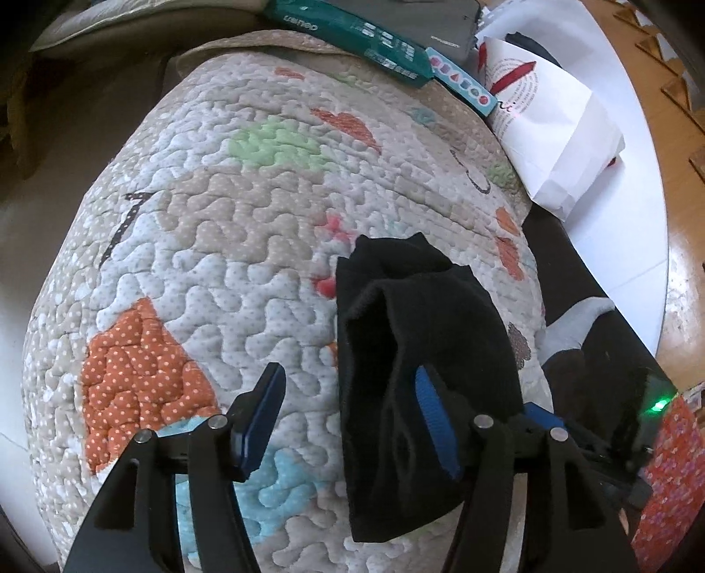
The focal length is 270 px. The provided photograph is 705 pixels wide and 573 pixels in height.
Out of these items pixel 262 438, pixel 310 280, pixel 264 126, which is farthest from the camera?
pixel 264 126

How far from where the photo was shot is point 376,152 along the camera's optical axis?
28.3 centimetres

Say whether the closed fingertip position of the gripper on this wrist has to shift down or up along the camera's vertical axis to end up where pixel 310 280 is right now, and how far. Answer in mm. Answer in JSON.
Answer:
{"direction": "up", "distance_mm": 46}

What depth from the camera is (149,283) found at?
0.12 meters

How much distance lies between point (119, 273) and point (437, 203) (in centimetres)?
33.7

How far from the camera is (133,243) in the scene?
0.12 metres

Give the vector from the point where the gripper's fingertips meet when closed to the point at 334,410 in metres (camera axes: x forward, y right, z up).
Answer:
(0.026, -0.010, -0.035)

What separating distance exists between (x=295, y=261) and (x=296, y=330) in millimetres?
47

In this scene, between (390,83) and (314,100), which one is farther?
(390,83)

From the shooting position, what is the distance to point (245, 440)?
6.5 cm

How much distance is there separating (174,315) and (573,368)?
1.742 feet

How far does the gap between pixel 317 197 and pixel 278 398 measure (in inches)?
6.49

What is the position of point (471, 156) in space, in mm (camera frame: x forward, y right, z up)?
(509, 273, 316)

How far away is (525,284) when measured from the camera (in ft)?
1.30

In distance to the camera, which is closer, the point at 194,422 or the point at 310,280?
the point at 194,422

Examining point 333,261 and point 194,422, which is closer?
point 194,422

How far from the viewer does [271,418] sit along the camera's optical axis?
0.288 feet

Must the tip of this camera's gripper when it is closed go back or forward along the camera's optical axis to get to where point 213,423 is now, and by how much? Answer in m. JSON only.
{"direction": "back", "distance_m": 0.062}

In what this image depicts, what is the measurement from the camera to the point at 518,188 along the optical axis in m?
0.56

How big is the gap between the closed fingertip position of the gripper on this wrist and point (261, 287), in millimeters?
72

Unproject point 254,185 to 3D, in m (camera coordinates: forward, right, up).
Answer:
(0.181, -0.071, 0.083)

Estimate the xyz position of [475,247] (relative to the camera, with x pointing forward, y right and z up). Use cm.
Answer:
(35.0, 17.6, 6.9)

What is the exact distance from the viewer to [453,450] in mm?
66

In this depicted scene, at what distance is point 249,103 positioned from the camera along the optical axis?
0.692 ft

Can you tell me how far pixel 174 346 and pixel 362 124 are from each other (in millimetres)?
328

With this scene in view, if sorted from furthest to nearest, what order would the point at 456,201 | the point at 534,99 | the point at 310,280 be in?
the point at 534,99, the point at 456,201, the point at 310,280

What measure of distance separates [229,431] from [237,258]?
11.2cm
